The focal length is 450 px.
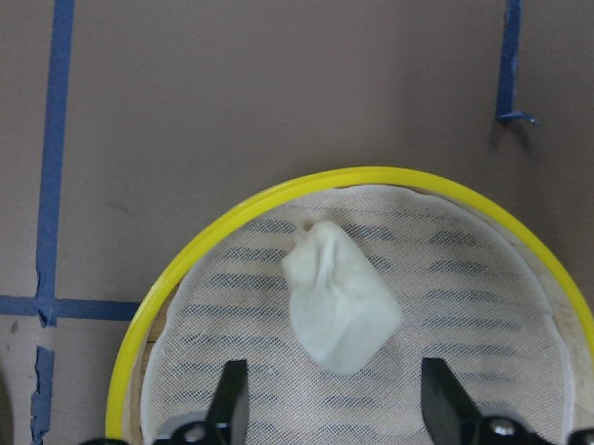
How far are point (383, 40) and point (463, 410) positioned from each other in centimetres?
20.2

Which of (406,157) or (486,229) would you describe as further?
(406,157)

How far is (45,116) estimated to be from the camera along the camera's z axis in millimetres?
237

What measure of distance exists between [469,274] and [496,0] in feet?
0.520

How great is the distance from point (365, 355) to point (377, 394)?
2.3 cm

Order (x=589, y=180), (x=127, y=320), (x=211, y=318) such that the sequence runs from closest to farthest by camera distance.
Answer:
(x=211, y=318) < (x=127, y=320) < (x=589, y=180)

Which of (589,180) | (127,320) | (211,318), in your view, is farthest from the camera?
(589,180)

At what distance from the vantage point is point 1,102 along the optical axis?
0.769 ft

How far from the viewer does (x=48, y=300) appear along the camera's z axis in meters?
0.239

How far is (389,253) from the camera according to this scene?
22.9cm

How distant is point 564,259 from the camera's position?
0.875ft

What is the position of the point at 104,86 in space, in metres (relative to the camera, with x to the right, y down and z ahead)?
(-0.102, -0.072, 0.239)

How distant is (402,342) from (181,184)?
143 mm

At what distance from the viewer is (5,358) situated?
0.237 m

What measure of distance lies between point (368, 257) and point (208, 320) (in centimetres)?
8.4

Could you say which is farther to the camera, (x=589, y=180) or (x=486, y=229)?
(x=589, y=180)

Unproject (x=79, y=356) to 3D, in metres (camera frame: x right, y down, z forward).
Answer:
(-0.115, 0.071, 0.241)

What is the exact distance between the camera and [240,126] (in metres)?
0.247

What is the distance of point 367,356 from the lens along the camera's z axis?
0.226 meters

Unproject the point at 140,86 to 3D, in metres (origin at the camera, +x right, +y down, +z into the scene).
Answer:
(-0.083, -0.072, 0.241)

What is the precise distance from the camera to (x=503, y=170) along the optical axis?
10.31 inches

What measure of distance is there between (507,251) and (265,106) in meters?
0.148
